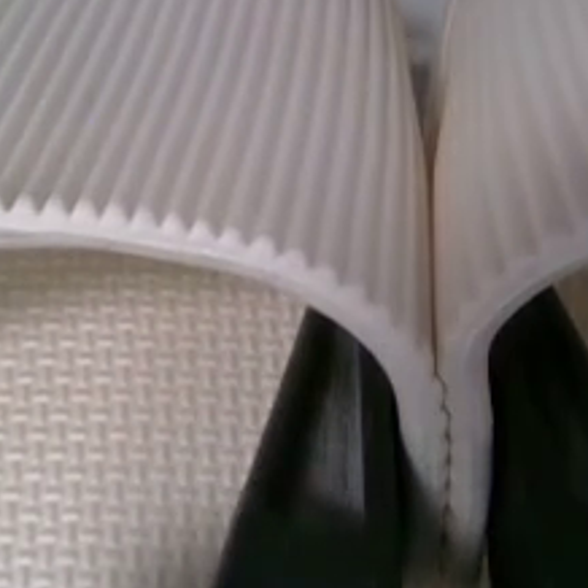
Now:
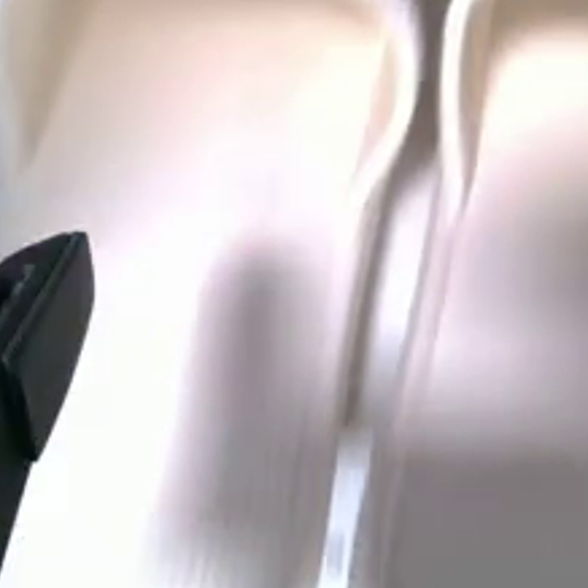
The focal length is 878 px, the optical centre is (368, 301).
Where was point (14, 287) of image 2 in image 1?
on the gripper
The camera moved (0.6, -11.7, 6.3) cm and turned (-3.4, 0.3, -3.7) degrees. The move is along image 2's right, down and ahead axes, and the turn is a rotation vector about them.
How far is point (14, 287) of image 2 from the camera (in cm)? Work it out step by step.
In image 1: it moves with the camera, so can't triangulate
Depth ~ 11.2 cm
